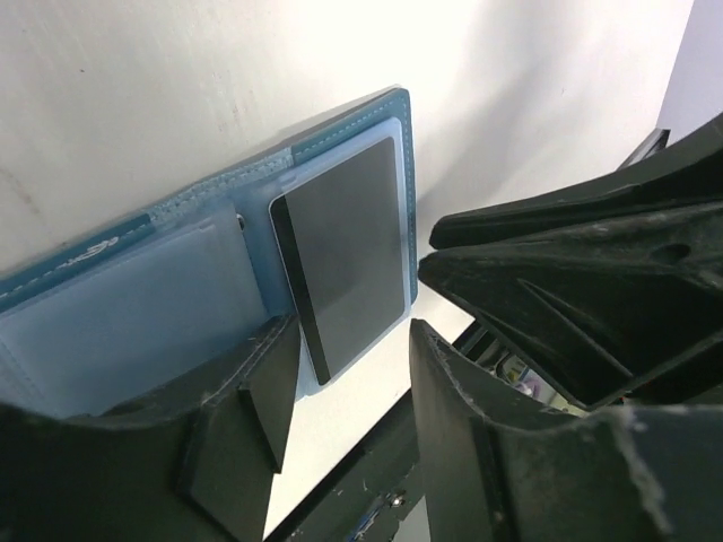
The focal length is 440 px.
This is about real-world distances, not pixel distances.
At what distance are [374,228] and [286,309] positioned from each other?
0.046 meters

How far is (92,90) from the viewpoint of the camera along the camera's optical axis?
0.300 feet

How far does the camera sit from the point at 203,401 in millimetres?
78

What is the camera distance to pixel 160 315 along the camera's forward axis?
0.376 feet

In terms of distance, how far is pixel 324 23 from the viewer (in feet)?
0.410

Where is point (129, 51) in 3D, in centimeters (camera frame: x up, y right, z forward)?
(4.8, -5.1, 9.3)

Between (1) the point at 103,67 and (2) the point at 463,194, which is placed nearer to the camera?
(1) the point at 103,67

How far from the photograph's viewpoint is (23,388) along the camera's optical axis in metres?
0.097

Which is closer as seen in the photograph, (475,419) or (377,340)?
(475,419)

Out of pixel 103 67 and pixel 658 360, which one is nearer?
pixel 103 67

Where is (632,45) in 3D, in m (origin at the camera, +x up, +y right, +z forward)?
(0.165, 0.191, 0.314)

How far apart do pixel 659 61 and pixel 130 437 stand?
480 millimetres

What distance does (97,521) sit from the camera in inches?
1.81

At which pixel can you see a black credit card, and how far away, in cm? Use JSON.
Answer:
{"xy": [345, 254], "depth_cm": 16.1}

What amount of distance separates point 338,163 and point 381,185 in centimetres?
2.5

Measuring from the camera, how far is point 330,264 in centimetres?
15.7

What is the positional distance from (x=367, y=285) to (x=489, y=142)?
0.101 meters

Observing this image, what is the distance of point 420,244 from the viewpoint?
0.685 feet
